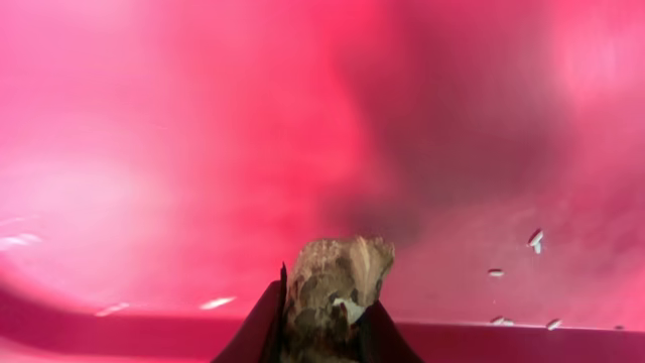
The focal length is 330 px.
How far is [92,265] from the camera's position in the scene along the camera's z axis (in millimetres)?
115

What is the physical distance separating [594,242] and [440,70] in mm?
113

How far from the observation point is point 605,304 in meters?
0.16

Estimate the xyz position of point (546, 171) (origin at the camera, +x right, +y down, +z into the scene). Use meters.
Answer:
(0.085, -0.004, 0.124)

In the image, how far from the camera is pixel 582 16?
0.10 metres

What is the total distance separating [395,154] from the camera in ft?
0.37

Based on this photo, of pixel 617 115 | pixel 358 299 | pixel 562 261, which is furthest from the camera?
pixel 562 261

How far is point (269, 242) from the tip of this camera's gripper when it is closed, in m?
0.03

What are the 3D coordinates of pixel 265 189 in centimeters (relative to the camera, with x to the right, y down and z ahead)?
(-1.9, 0.2, 11.1)

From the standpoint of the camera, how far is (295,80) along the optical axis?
0.10m

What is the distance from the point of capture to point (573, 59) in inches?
4.16

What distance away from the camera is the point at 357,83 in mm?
100

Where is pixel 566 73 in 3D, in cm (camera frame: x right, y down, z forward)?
(8.1, -3.6, 10.7)

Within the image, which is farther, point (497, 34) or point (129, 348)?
point (129, 348)

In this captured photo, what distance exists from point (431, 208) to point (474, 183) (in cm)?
1.8

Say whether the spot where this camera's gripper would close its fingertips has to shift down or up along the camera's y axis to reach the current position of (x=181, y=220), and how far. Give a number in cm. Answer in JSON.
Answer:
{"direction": "up", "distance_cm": 2.1}

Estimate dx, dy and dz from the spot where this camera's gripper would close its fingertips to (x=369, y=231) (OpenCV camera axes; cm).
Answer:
(1.9, -1.5, 2.9)

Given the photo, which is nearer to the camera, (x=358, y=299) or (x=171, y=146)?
(x=358, y=299)

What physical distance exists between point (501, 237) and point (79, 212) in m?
0.16

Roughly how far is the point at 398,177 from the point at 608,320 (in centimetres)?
15.4

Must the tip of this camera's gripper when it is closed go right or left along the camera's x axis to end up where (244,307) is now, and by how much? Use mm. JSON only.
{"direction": "left", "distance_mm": 31}

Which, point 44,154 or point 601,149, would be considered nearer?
point 44,154

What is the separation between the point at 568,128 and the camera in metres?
0.12

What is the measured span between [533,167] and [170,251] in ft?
0.45

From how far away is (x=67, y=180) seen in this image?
0.10 m

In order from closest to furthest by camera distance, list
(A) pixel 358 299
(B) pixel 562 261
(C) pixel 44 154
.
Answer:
(A) pixel 358 299 → (C) pixel 44 154 → (B) pixel 562 261

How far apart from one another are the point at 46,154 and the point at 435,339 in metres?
0.17
